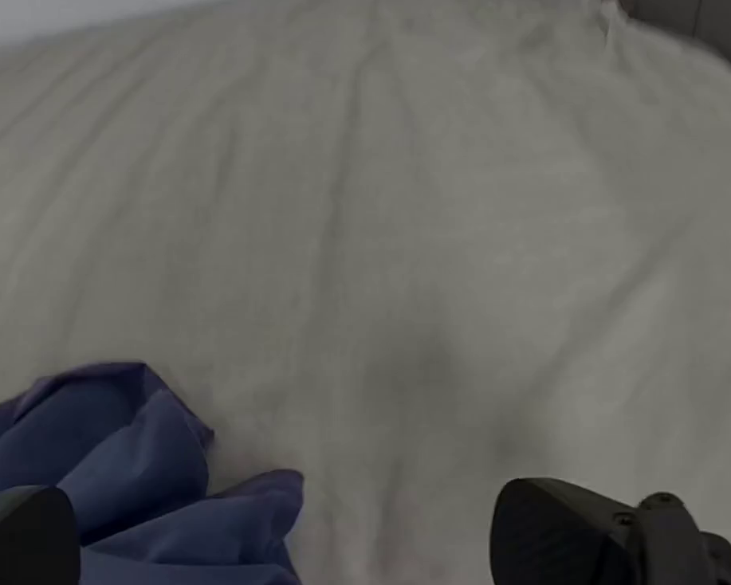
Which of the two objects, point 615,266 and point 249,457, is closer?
point 249,457

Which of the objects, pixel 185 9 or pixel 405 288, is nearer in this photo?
pixel 405 288

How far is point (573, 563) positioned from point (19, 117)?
2.003 feet

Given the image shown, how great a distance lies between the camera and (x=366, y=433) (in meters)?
0.195

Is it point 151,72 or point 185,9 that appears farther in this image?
point 185,9

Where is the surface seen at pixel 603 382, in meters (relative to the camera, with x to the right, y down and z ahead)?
(0.121, 0.045, 0.208)

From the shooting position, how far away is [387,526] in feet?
0.558

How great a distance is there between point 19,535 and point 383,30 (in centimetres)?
60.2

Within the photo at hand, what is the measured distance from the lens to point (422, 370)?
215 mm

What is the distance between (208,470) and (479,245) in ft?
0.629

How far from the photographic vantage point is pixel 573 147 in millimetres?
333

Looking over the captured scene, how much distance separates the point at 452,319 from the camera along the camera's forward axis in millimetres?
233

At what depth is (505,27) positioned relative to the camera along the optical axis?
526 mm

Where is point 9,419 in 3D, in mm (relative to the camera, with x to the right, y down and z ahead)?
(-178, 68, 176)

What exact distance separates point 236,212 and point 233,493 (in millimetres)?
181

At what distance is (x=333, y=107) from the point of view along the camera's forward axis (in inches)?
14.73

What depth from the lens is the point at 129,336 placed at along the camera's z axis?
0.728ft

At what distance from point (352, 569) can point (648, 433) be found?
15.1 centimetres

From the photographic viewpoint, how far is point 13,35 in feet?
2.384

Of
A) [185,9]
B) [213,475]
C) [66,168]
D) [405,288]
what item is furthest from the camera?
[185,9]

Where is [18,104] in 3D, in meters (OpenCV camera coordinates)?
(-0.437, -0.244, 0.429)

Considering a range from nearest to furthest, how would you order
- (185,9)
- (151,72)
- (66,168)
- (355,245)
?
(355,245), (66,168), (151,72), (185,9)

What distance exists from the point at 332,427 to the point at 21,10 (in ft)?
3.766
